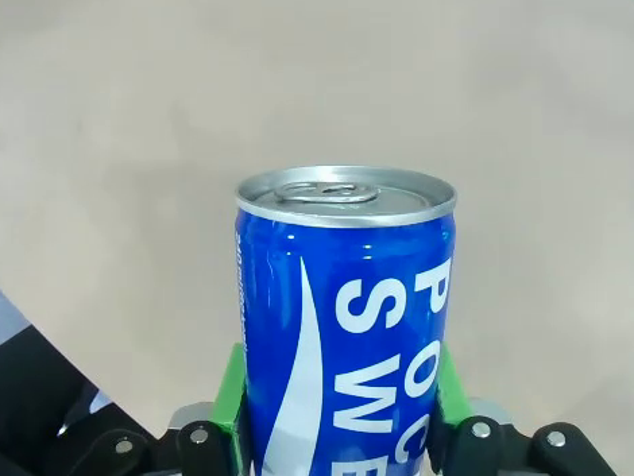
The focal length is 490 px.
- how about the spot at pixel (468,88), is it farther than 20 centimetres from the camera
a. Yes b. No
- a.
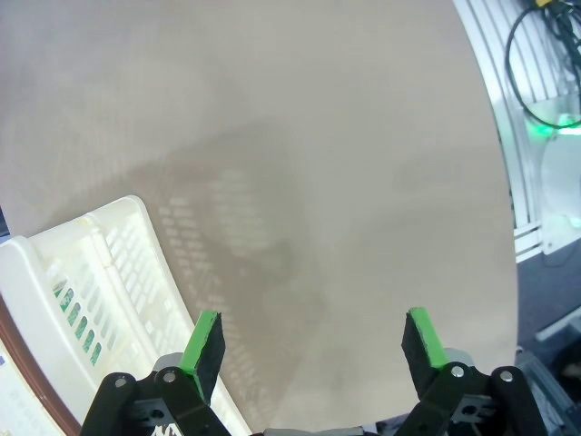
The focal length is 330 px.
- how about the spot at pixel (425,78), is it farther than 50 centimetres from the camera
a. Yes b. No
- b.
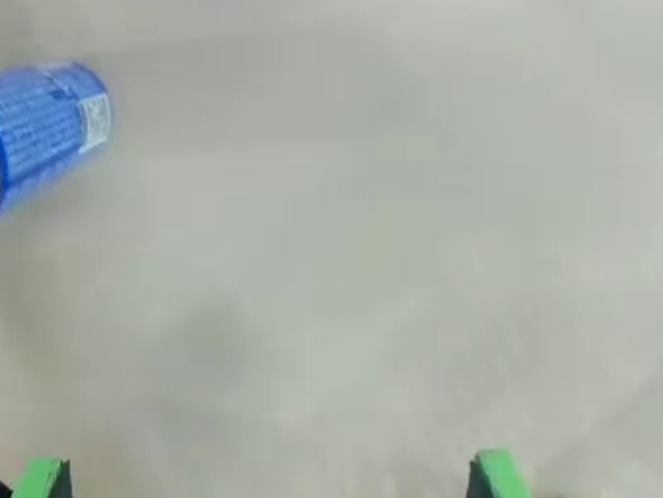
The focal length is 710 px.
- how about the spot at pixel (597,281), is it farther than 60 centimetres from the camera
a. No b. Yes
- a.
